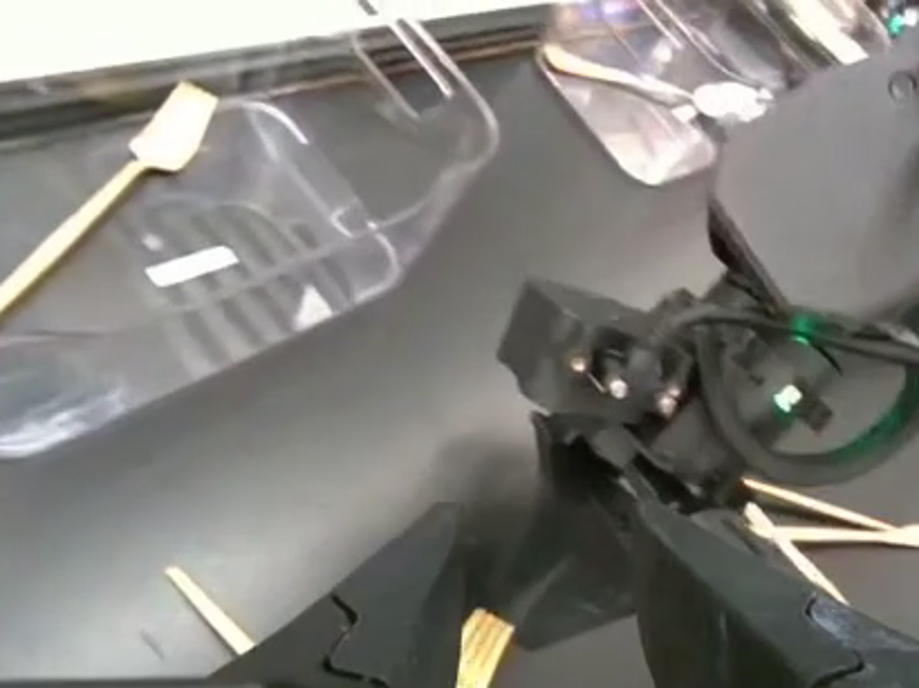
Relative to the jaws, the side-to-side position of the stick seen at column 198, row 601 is 12.6 centimetres left.
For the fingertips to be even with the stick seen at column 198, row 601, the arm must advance 15.2 centimetres.
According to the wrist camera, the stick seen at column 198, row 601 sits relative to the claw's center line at 11.7 centimetres down.
